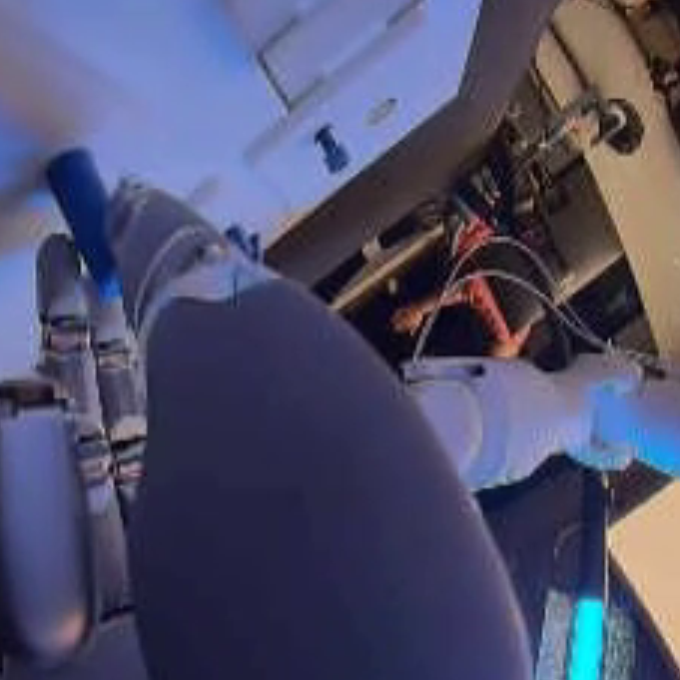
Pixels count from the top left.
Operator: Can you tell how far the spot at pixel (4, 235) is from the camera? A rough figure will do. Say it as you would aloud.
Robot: Eleven centimetres
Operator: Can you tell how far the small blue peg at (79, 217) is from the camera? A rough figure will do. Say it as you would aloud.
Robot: Ten centimetres
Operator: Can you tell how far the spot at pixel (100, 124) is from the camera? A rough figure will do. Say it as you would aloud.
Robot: Eleven centimetres
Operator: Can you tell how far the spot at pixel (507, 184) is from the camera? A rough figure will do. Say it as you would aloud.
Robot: Sixty-five centimetres
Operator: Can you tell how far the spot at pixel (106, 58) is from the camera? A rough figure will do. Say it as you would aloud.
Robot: Ten centimetres
